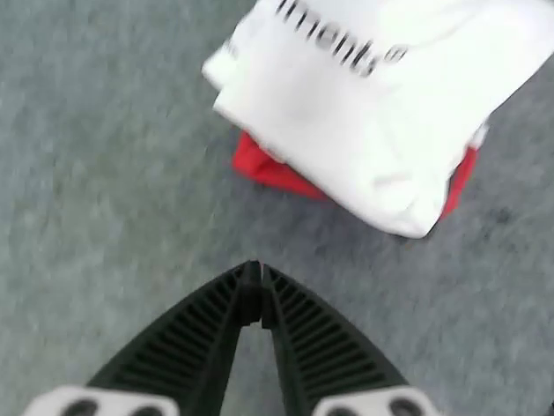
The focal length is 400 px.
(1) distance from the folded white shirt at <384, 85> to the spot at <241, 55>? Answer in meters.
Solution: Just about 0.086 meters.
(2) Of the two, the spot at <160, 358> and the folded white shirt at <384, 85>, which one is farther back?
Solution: Farther: the folded white shirt at <384, 85>
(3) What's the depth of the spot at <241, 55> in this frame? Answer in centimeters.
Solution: It's 23.8 centimeters away.
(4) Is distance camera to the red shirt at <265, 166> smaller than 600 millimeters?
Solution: yep
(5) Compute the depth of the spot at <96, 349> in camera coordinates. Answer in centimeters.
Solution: The depth is 29.8 centimeters.
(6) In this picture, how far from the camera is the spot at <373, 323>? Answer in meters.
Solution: Its depth is about 0.271 meters.
